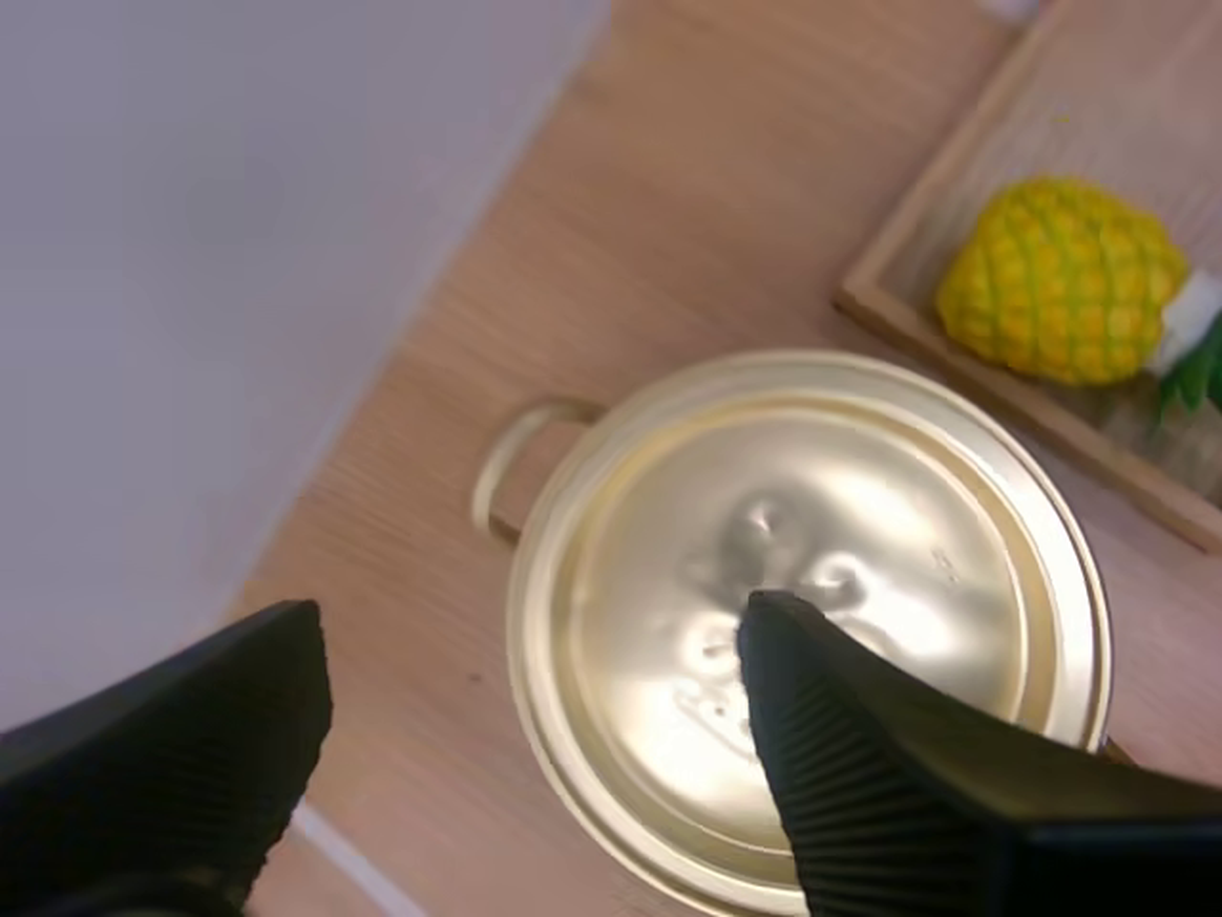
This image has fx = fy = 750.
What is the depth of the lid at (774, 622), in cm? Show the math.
True size ≈ 17.2 cm
Edge pixels: (539, 756), (1040, 471)
Size in pixels = √((1040 - 539)² + (756 - 471)²) = 576 px
Depth = focal length · true size / size in pixels = 750 · 17.2 / 576 = 22.4 cm
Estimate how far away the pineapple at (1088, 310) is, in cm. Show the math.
True size ≈ 5.6 cm
Edge pixels: (1068, 385), (1118, 199)
Size in pixels = √((1118 - 1068)² + (385 - 199)²) = 193 px
Depth = focal length · true size / size in pixels = 750 · 5.6 / 193 = 21.8 cm
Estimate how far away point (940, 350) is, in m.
0.26
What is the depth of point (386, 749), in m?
0.33
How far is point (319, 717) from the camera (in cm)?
11.7
